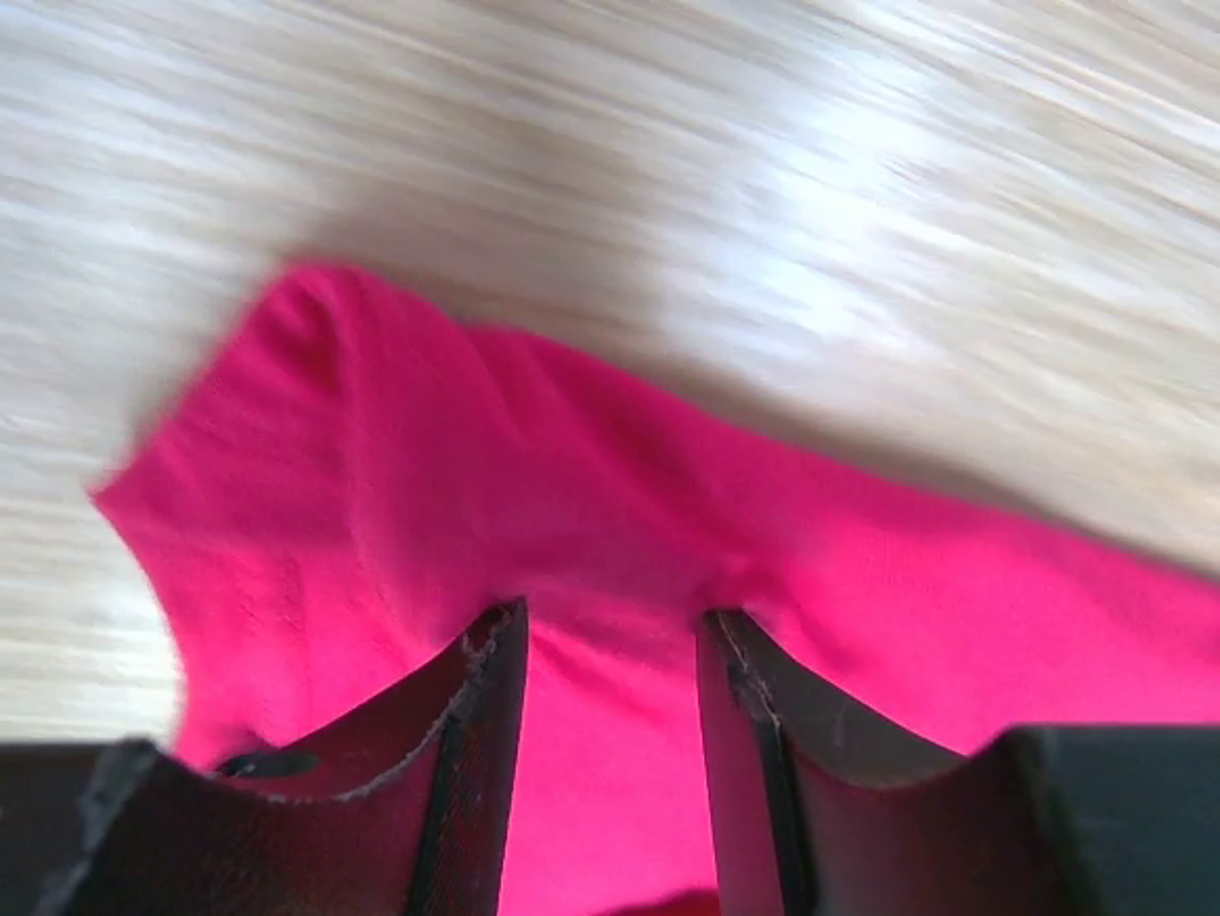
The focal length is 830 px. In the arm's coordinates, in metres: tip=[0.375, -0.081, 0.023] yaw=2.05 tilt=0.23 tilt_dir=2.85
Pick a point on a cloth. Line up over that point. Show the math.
Cloth: at (384, 470)
Where the gripper would land: (614, 601)
Gap right in the image ≈ -0.036 m
Gap up in the image ≈ 0.033 m
Image right, in the arm's axes = (cos(yaw), sin(yaw)) = (cos(2.05), sin(2.05)) = (-0.461, 0.887)
Image up, in the arm's axes = (-sin(yaw), cos(yaw)) = (-0.887, -0.461)
Move = gap right * image right + gap up * image up = -0.036 * (-0.461, 0.887) + 0.033 * (-0.887, -0.461) = (-0.013, -0.047) m
New position = tip + move = (0.375, -0.081) + (-0.013, -0.047) = (0.362, -0.128) m
Length of the move = sqrt((-0.013)^2 + (-0.047)^2) = 0.049 m
Lined up already (within 0.02 m)? 0.049 >= 0.02, so no
